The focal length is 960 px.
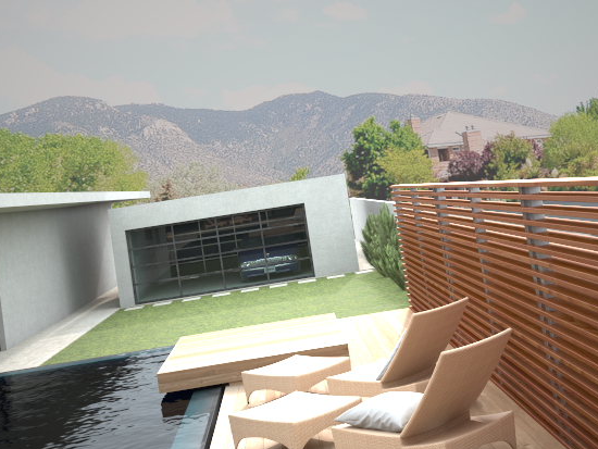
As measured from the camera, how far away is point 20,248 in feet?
77.0

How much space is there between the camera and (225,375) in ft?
33.6

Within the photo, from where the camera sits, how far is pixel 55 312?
86.2ft

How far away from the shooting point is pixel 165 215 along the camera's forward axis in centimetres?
2743

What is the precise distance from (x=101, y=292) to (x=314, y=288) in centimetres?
1085

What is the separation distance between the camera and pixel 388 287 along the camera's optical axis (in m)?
22.3

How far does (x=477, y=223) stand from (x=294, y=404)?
2144mm

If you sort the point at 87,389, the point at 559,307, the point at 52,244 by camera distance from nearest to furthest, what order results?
the point at 559,307 < the point at 87,389 < the point at 52,244

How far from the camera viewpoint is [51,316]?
2575cm

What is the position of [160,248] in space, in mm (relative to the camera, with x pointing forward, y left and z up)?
(27605, 3933, -651)

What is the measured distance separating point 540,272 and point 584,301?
2.95 feet

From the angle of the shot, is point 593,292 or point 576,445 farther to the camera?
point 576,445

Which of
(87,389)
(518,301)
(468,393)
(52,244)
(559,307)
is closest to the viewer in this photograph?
(559,307)

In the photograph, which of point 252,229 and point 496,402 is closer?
point 496,402

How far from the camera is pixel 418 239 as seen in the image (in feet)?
39.6

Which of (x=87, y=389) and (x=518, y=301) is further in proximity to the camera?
(x=87, y=389)

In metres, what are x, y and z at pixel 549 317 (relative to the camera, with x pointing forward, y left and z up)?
(6.27, -1.61, -0.59)

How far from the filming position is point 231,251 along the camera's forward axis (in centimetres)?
2763

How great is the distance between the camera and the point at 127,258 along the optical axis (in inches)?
1080

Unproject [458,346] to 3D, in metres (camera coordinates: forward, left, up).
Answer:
(10.33, -1.67, -1.26)

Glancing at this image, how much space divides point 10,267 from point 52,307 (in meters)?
3.72

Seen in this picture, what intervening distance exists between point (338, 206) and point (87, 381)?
1615cm

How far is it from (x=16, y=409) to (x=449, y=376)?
6.36 metres
